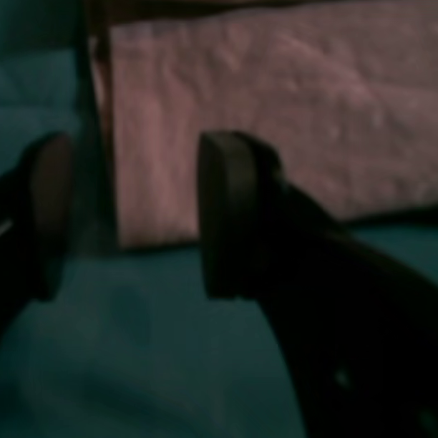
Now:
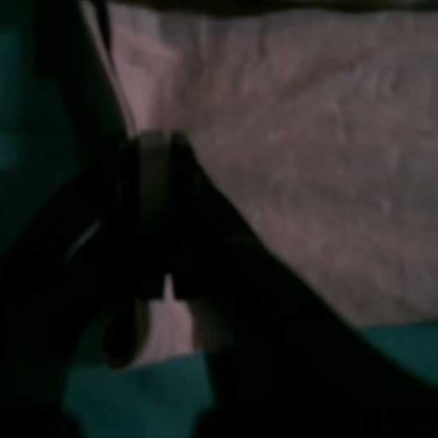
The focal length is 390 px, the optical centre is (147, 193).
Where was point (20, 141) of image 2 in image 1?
[63, 114]
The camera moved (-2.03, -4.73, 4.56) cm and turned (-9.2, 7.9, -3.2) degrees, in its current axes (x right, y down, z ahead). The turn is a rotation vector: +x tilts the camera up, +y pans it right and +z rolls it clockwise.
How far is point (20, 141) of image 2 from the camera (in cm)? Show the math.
Same point in image 1: (63, 114)
Lens distortion: small
Corrected for the turn = (63, 114) rotated by (9.2, -7.9, 3.2) degrees = (6, 34)
Parallax in y = 34 - 141 = -107 px
Pixels from centre = 34 - 193 = -159 px
Depth = (focal length * move down - pixels from centre * move ahead) / parallax = (390 * (-4.73) - (-159) * 4.56) / (-107) = (-1844.7 - (-725.04)) / (-107) = -1119.66 / (-107) = 10.5 cm
